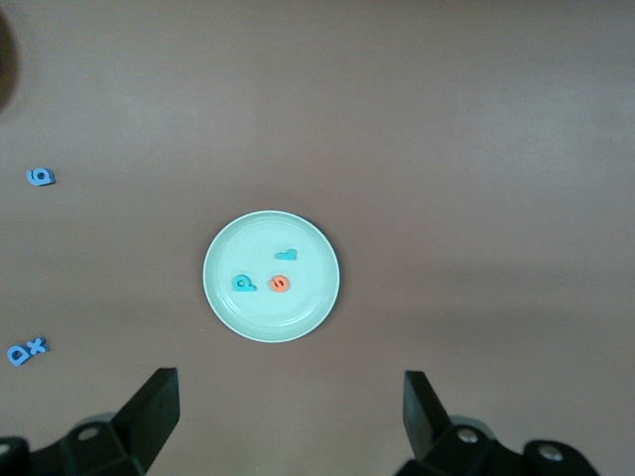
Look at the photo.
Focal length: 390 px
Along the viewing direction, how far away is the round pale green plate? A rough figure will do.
The round pale green plate sits about 57 cm away.

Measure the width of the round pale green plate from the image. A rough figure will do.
My estimate is 20 cm.

